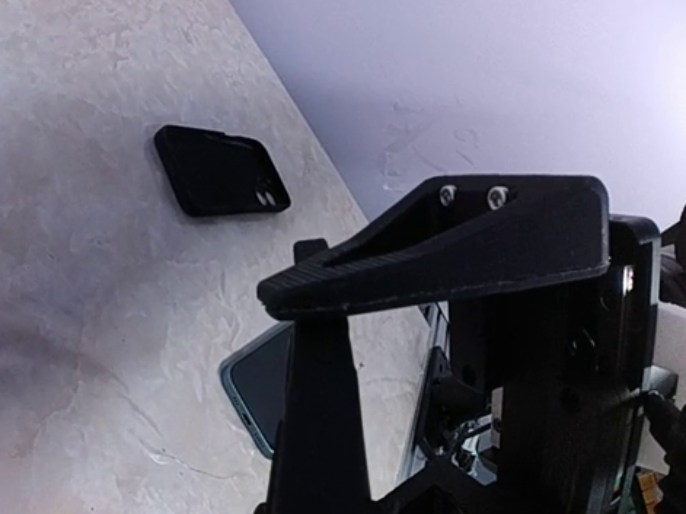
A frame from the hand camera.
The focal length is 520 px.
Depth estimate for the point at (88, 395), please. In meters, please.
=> 0.223 meters
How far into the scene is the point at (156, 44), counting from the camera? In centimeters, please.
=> 42.1 centimeters
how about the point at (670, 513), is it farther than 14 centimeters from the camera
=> no
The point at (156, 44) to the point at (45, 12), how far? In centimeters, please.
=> 12.7 centimeters
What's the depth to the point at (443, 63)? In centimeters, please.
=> 66.7 centimeters
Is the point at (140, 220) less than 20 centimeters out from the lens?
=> no
